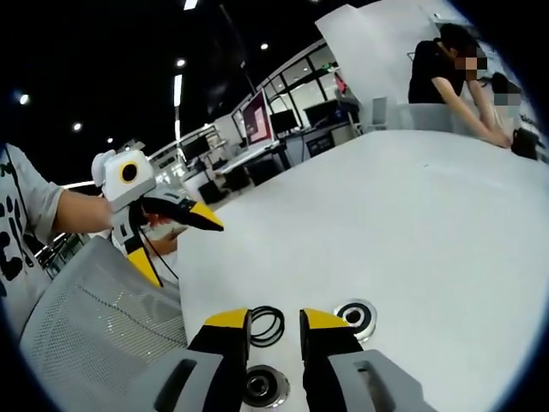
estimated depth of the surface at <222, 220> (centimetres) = 48.7
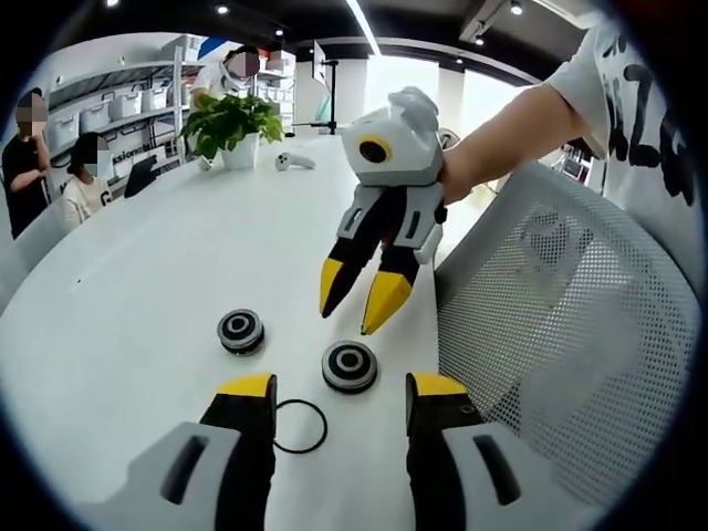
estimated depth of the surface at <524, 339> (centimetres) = 14.8
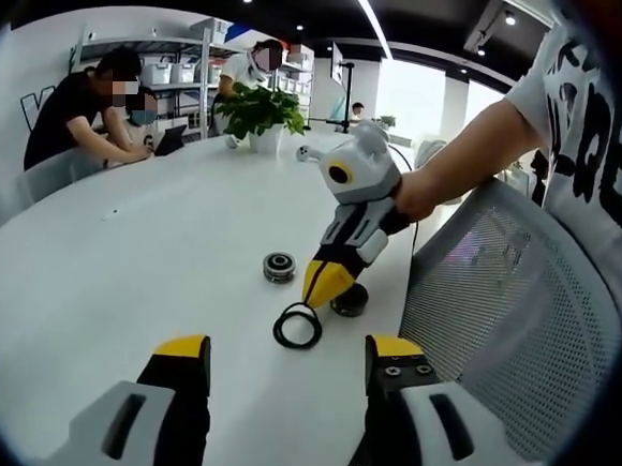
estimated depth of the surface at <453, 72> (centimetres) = 335.0
